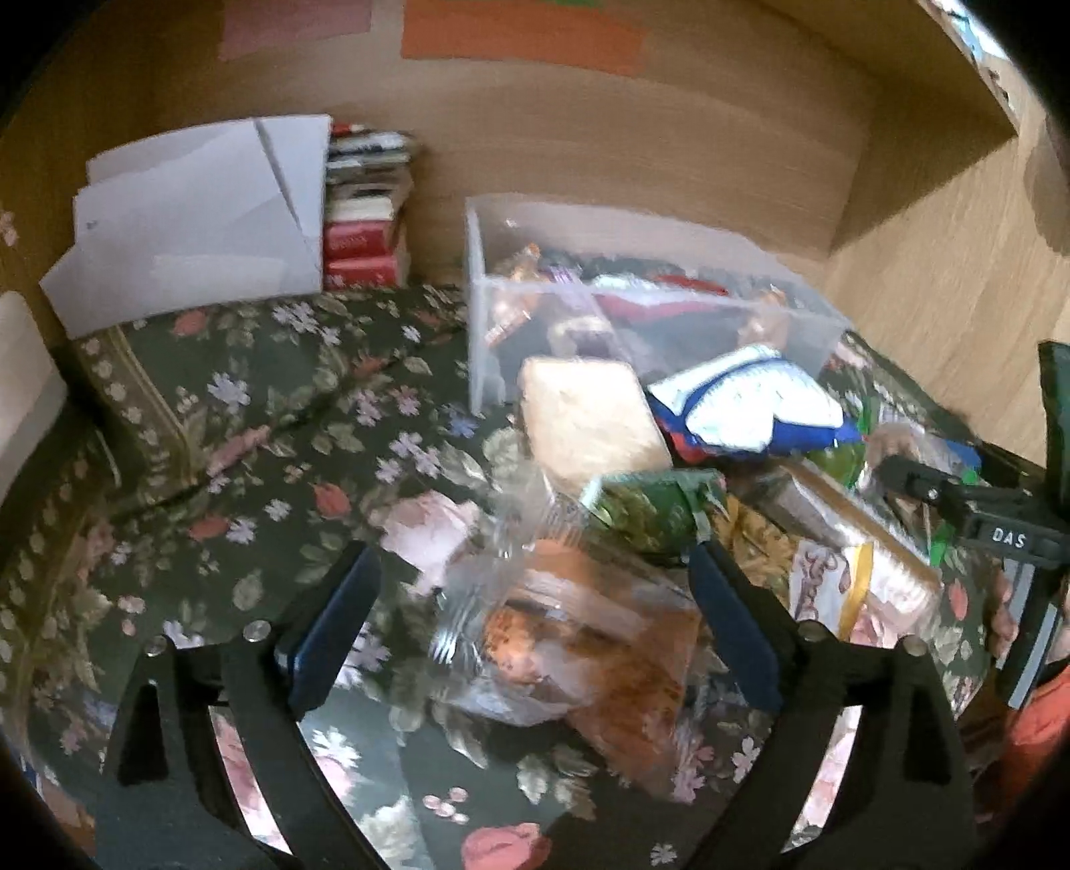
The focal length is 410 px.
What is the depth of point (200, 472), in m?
0.158
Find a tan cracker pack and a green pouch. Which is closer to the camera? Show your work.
Tan cracker pack: pixel (589, 415), depth ≈ 17.3 cm
Green pouch: pixel (645, 508), depth ≈ 11.9 cm
Depths: 11.9 < 17.3
Answer: green pouch
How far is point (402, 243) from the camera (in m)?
0.306
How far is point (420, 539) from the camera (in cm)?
15.7
